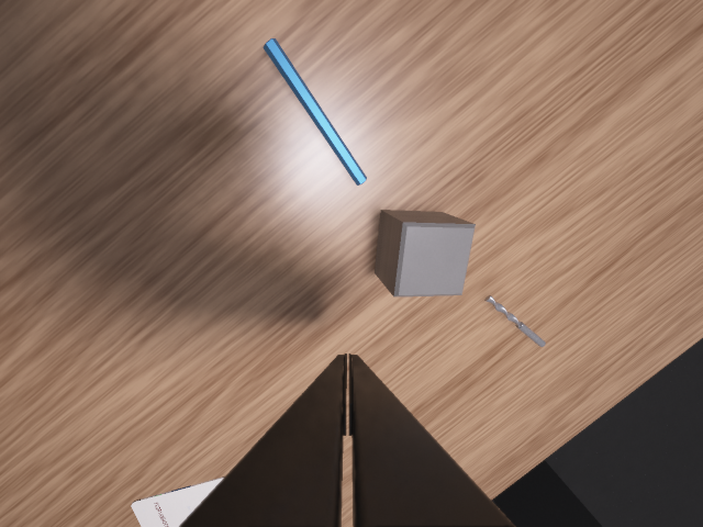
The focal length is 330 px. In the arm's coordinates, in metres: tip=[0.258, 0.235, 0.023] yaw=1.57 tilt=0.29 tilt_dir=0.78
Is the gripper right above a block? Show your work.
Block: at (423, 253)
Going straight down, the gripper lands at: (329, 312)
Gap right in the image ≈ 0.034 m
Gap up in the image ≈ 0.039 m
Image right, in the arm's axes = (cos(yaw), sin(yaw)) = (cos(1.57), sin(1.57)) = (0.001, 1.000)
Image up, in the arm's axes = (-sin(yaw), cos(yaw)) = (-1.000, 0.001)
Move = gap right × image right + gap up × image up = 0.034 × (0.001, 1.000) + 0.039 × (-1.000, 0.001) = (-0.039, 0.034) m
New position = tip + move = (0.258, 0.235) + (-0.039, 0.034) = (0.219, 0.269) m
Length of the move = √((-0.039)² + 0.034²) = 0.052 m
Lined up (within 0.02 m)? 0.052 ≥ 0.02, so no
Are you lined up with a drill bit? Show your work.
Drill bit: at (516, 322)
Going straight down, the gripper lands at: (329, 312)
Gap right in the image ≈ 0.110 m
Gap up in the image ≈ -0.017 m
Image right, in the arm's axes = (cos(yaw), sin(yaw)) = (cos(1.57), sin(1.57)) = (0.001, 1.000)
Image up, in the arm's axes = (-sin(yaw), cos(yaw)) = (-1.000, 0.001)
Move = gap right × image right + gap up × image up = 0.110 × (0.001, 1.000) + (-0.017) × (-1.000, 0.001) = (0.017, 0.110) m
New position = tip + move = (0.258, 0.235) + (0.017, 0.110) = (0.275, 0.345) m
Length of the move = √(0.017² + 0.110²) = 0.111 m
Lined up (within 0.02 m)? 0.111 ≥ 0.02, so no
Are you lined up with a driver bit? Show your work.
Driver bit: at (313, 110)
Going straight down, the gripper lands at: (329, 312)
Gap right in the image ≈ -0.006 m
Gap up in the image ≈ 0.094 m
Image right, in the arm's axes = (cos(yaw), sin(yaw)) = (cos(1.57), sin(1.57)) = (0.001, 1.000)
Image up, in the arm's axes = (-sin(yaw), cos(yaw)) = (-1.000, 0.001)
Move = gap right × image right + gap up × image up = -0.006 × (0.001, 1.000) + 0.094 × (-1.000, 0.001) = (-0.094, -0.006) m
New position = tip + move = (0.258, 0.235) + (-0.094, -0.006) = (0.164, 0.229) m
Length of the move = √((-0.094)² + (-0.006)²) = 0.094 m
Lined up (within 0.02 m)? 0.094 ≥ 0.02, so no
